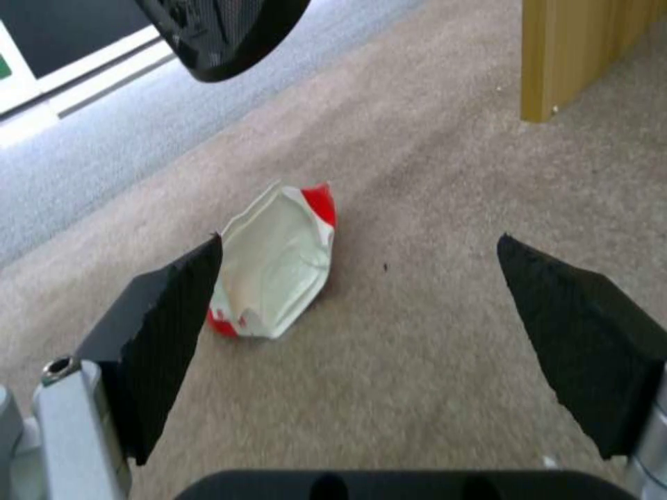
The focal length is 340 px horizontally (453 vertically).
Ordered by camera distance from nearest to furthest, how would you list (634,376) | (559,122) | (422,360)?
1. (634,376)
2. (422,360)
3. (559,122)

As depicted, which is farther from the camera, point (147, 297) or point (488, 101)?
point (488, 101)

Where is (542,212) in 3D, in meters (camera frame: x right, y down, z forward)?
(0.166, -0.023, 0.267)

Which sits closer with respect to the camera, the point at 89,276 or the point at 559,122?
the point at 559,122

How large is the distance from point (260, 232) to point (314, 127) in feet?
1.12

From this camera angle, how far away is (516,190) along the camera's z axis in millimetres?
298

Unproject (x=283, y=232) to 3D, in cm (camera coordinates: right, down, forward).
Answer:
(-4.2, -1.1, 28.2)

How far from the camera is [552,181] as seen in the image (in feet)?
0.94

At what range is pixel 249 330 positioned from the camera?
0.27 meters

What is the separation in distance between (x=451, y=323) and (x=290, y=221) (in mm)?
139

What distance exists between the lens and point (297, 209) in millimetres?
278

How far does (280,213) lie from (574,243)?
219 millimetres

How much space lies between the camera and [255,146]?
618 mm

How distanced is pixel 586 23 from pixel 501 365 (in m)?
0.32

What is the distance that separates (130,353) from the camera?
76mm

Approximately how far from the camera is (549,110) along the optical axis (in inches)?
13.94

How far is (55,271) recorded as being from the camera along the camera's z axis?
0.53m

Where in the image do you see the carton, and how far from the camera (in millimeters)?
(278, 260), 284 millimeters
